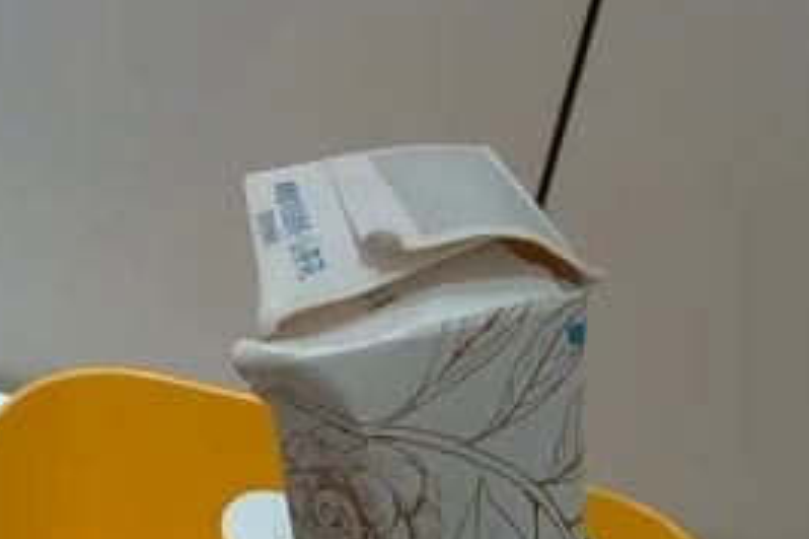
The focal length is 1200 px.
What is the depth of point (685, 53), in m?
0.438
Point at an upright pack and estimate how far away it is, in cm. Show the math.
Location: (424, 488)
Endpoints: (286, 488), (581, 496)
Size in the image = √((581 − 286)² + (496 − 488)²) = 295 px
Actual size ≈ 3.3 cm
Depth = focal length × actual size / size in the image = 1200 × 3.3 / 295 = 13.4 cm
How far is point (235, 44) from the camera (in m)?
0.456
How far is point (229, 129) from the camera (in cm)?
47.5
